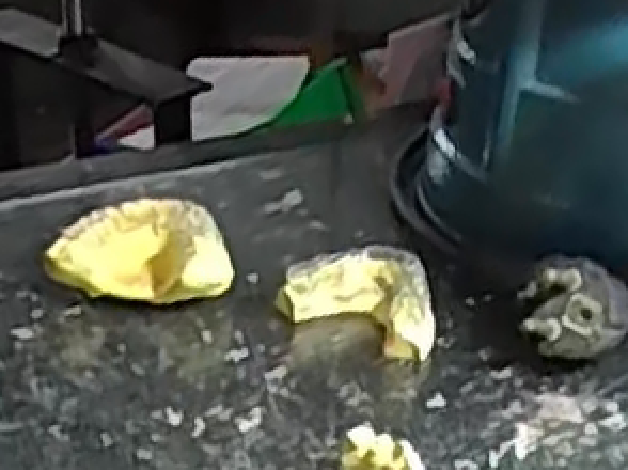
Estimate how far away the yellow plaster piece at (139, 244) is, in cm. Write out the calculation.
Edge pixels: (43, 255), (231, 256)
True span ≈ 7.1 cm
Span in the image = √((231 − 43)² + (256 − 255)²) = 188 px
Focal length ≈ 1340 px
Distance from the camera = focal length × true span / span in the image = 1340 × 7.1 / 188 = 50.6 cm
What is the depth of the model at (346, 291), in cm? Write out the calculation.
Edge pixels: (286, 271), (435, 326)
True span ≈ 5.9 cm
Span in the image = √((435 − 286)² + (326 − 271)²) = 159 px
Distance from the camera = focal length × true span / span in the image = 1340 × 5.9 / 159 = 49.7 cm
